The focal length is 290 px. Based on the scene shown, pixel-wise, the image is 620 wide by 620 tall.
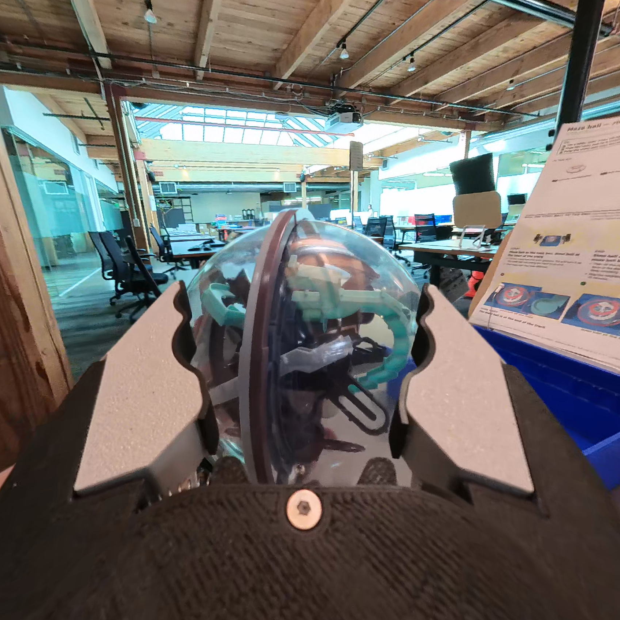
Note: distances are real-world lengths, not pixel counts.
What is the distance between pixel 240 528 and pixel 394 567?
2.4cm

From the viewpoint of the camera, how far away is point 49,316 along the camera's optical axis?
2.535 feet

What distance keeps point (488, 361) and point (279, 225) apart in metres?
0.10

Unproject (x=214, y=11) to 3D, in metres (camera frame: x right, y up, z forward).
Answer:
(-1.007, 3.151, 3.029)

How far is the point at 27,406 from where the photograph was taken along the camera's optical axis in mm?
698

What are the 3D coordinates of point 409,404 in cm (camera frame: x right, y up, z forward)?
(2.4, -2.3, 7.3)

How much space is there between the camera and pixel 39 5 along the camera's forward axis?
10.304 ft

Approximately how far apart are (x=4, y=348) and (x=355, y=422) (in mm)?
876

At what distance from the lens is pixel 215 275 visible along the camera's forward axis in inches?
5.62

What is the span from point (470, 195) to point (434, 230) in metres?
2.91

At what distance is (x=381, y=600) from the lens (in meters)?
0.04

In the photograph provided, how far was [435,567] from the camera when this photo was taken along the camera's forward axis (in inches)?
1.75

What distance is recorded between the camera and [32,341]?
67.5 cm

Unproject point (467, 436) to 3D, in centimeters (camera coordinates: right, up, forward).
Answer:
(3.5, -2.8, 6.7)

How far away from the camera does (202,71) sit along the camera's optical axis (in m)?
4.28

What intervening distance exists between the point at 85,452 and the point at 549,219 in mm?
722

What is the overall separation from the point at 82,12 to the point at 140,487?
4.83 meters

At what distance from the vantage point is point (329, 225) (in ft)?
0.48
